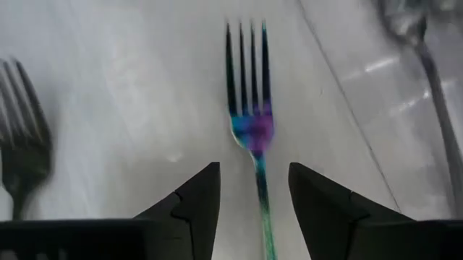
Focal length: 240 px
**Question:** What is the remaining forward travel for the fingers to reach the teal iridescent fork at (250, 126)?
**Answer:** Approx. 4.1 cm.

